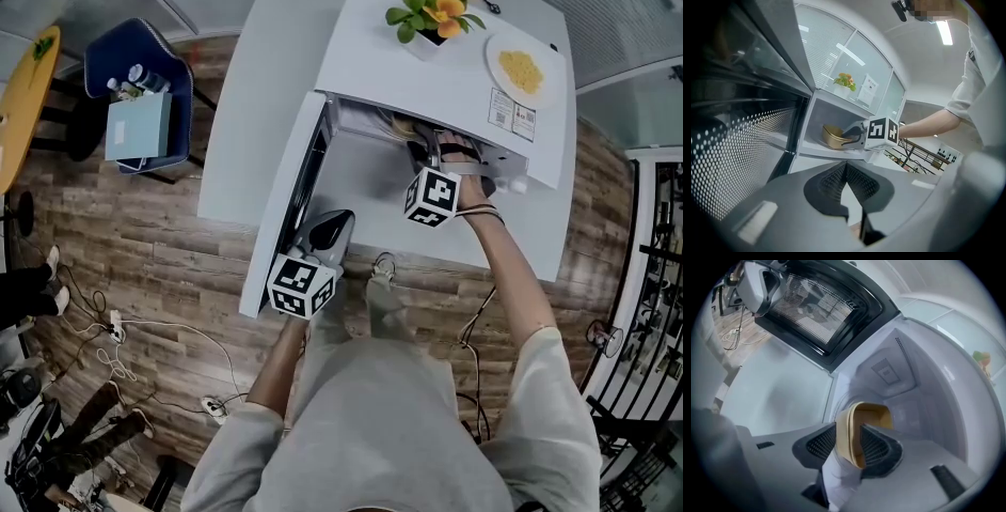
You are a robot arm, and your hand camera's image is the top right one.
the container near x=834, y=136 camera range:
29.4 cm
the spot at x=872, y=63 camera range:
105.6 cm
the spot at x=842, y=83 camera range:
30.5 cm
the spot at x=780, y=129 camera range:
9.1 cm
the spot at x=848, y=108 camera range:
25.9 cm
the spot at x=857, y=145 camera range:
24.5 cm
